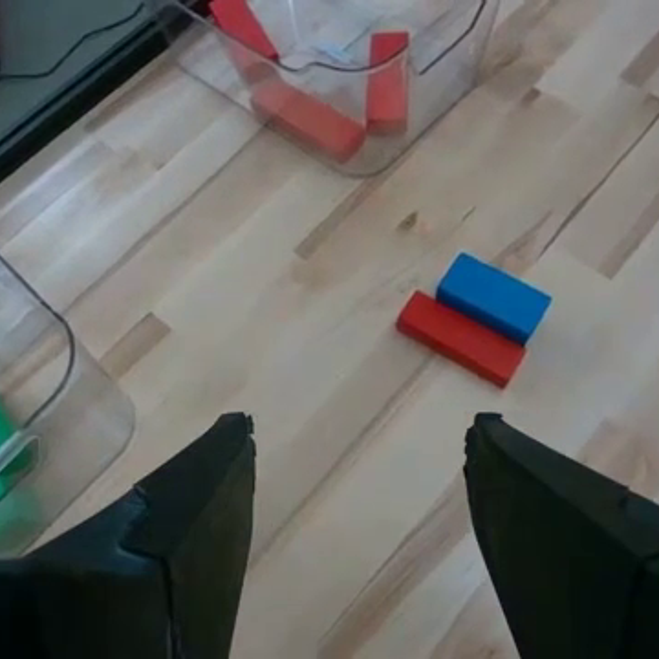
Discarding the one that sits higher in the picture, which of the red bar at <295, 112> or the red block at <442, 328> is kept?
The red block.

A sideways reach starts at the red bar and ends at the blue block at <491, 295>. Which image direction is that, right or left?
Right.

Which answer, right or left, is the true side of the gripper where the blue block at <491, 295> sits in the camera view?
Right.

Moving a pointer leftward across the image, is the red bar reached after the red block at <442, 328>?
Yes.

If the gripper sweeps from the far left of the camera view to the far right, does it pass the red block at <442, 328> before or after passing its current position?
After.

